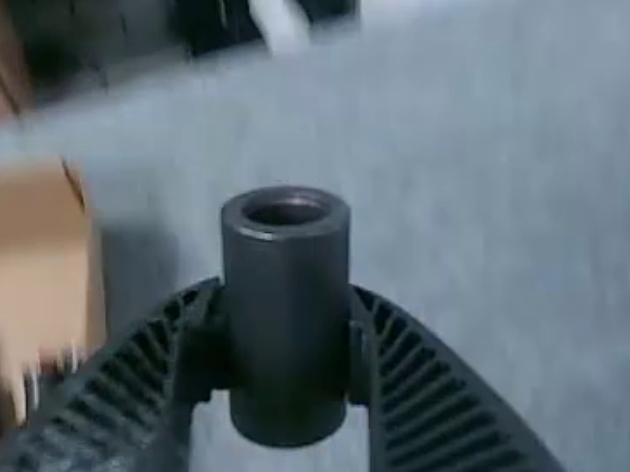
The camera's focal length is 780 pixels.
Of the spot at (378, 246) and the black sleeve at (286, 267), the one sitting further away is the spot at (378, 246).
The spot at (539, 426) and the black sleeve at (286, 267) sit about 29.8 cm from each other.
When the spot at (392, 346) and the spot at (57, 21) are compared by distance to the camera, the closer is the spot at (392, 346).
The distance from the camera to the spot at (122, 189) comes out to 46.6 cm.
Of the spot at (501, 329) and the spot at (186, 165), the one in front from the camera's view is the spot at (501, 329).
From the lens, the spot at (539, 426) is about 38.1 cm away.
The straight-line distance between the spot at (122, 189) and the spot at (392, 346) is 37.5 cm.
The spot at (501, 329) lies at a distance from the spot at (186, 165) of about 20.5 cm.
